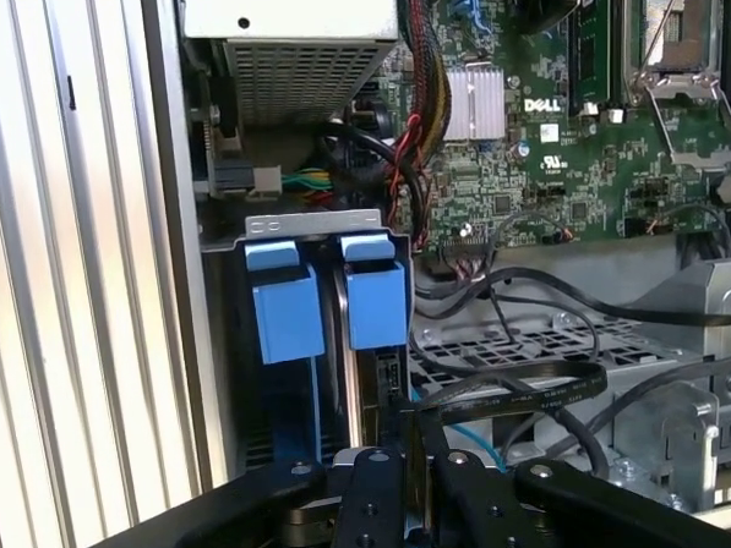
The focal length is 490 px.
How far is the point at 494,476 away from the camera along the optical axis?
0.318 ft

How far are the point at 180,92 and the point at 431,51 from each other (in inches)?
5.33

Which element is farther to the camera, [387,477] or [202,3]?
[202,3]

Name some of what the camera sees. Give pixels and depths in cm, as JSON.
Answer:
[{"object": "disk", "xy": [375, 302], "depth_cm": 16.3}]

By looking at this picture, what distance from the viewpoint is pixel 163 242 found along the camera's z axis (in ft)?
0.945

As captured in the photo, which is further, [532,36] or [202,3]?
[532,36]

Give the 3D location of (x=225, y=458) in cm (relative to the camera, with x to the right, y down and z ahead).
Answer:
(-4.3, 5.6, 14.7)

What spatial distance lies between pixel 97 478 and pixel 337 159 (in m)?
0.238

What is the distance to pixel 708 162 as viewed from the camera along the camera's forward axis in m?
0.316

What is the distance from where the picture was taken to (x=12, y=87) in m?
0.261

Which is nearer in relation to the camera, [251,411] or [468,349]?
[251,411]

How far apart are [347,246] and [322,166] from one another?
0.138 metres

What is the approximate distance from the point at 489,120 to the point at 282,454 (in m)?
0.230

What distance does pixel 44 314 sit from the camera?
275 millimetres

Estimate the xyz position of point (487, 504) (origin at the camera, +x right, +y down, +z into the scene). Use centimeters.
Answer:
(2.2, 4.1, 8.4)

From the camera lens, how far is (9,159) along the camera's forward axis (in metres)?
0.264

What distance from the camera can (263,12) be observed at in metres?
0.137

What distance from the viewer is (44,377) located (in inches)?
10.89
